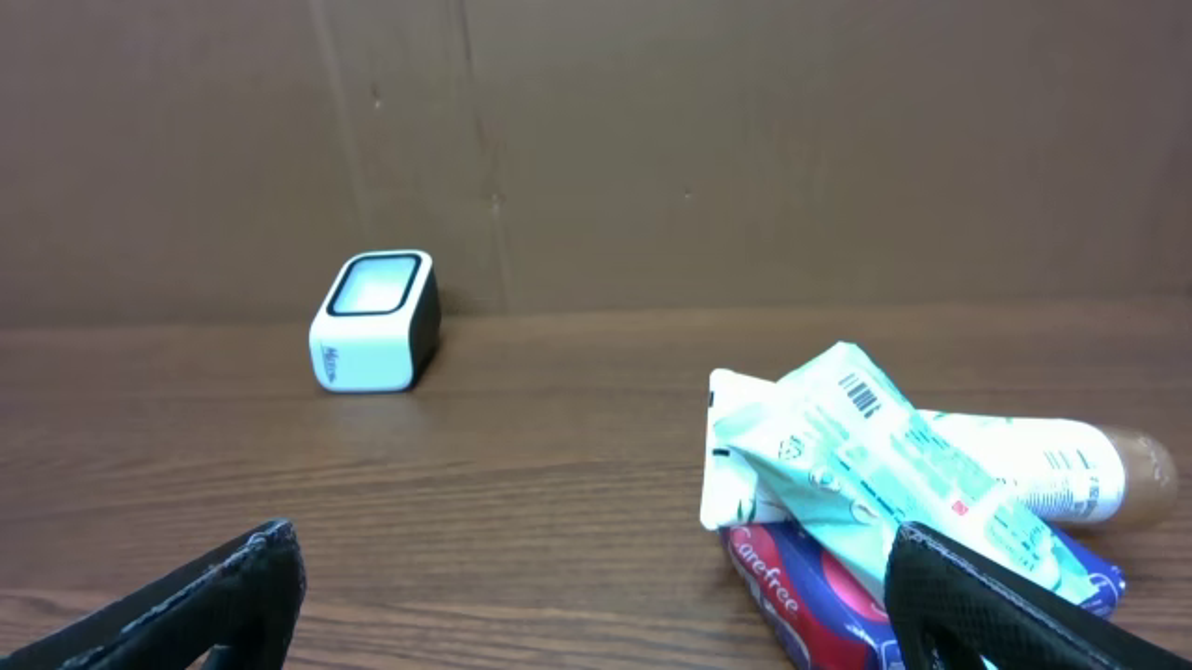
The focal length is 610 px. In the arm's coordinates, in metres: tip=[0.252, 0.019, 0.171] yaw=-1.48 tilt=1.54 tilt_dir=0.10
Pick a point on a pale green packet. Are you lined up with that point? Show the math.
Pale green packet: pixel (876, 445)
Going straight down, the gripper lands: below the picture
Gap right in the picture: about 0.109 m
Gap up in the picture: about 0.133 m
Picture right, in the arm's axes = (cos(yaw), sin(yaw)) = (cos(-1.48), sin(-1.48)) = (0.091, -0.996)
Picture up, in the arm's axes = (-sin(yaw), cos(yaw)) = (0.996, 0.091)
Move = gap right * picture right + gap up * picture up = 0.109 * (0.091, -0.996) + 0.133 * (0.996, 0.091) = (0.142, -0.096) m
New position = tip + move = (0.252, 0.019) + (0.142, -0.096) = (0.394, -0.077) m
Distance to move = sqrt(0.142^2 + (-0.096)^2) = 0.171 m
Lined up (within 0.02 m)? 0.171 >= 0.02, so no
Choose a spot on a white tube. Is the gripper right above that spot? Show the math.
White tube: pixel (1070, 469)
Going straight down, the gripper lands: below the picture
Gap right in the picture: about 0.206 m
Gap up in the picture: about 0.148 m
Picture right, in the arm's axes = (cos(yaw), sin(yaw)) = (cos(-1.48), sin(-1.48)) = (0.091, -0.996)
Picture up, in the arm's axes = (-sin(yaw), cos(yaw)) = (0.996, 0.091)
Move = gap right * picture right + gap up * picture up = 0.206 * (0.091, -0.996) + 0.148 * (0.996, 0.091) = (0.166, -0.192) m
New position = tip + move = (0.252, 0.019) + (0.166, -0.192) = (0.418, -0.173) m
Distance to move = sqrt(0.166^2 + (-0.192)^2) = 0.254 m
Lined up (within 0.02 m)? 0.254 >= 0.02, so no
